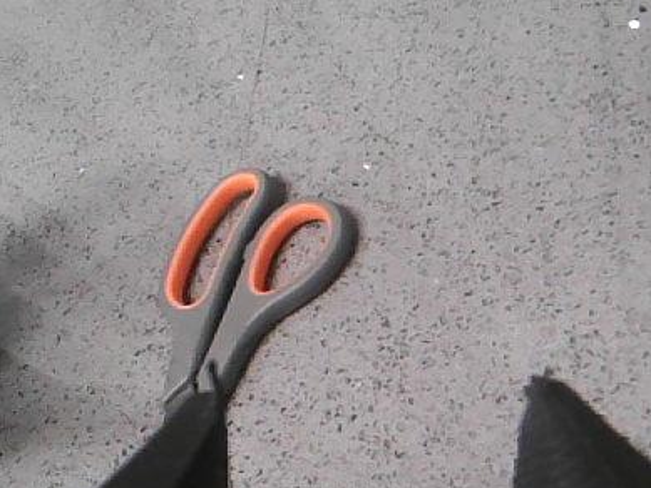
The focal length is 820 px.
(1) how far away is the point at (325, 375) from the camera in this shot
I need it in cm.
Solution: 29.2 centimeters.
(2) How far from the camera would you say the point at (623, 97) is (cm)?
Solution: 30.0 centimeters.
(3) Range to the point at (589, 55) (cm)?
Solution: 31.7 centimeters.
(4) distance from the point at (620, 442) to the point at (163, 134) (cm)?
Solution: 34.6 centimeters.
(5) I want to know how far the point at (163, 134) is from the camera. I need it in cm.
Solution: 41.1 centimeters.
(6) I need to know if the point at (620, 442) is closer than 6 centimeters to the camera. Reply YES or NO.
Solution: NO.
